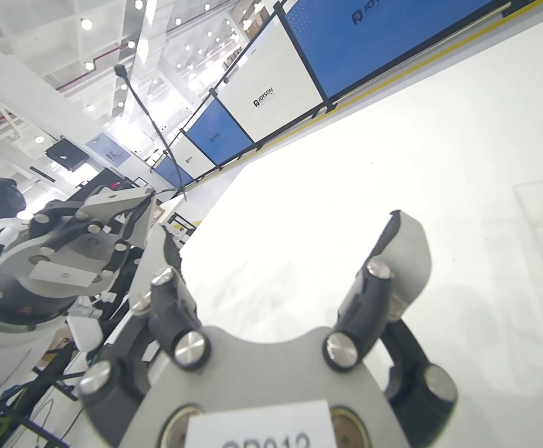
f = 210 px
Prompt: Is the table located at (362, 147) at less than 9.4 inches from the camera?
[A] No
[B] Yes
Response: A

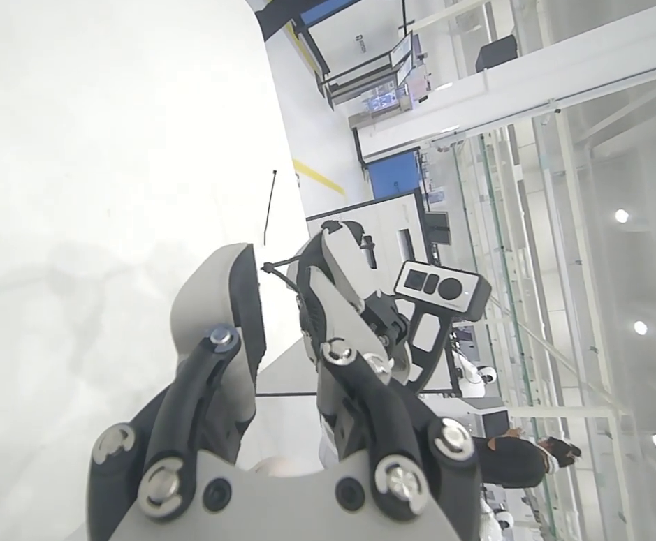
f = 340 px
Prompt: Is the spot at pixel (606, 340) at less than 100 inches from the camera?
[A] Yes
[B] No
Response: B

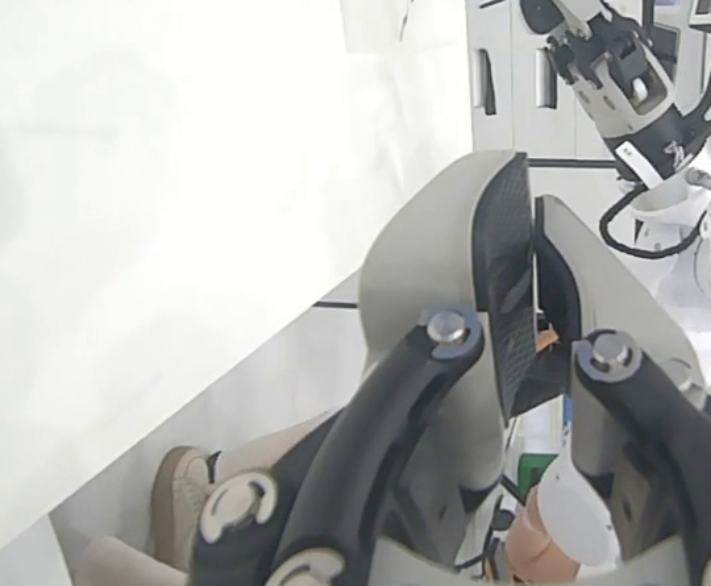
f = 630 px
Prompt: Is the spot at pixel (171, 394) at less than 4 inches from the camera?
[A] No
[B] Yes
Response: A

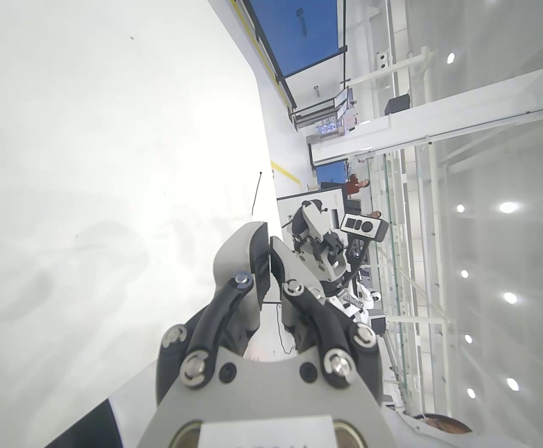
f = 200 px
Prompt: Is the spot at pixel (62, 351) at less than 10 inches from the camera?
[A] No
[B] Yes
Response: B

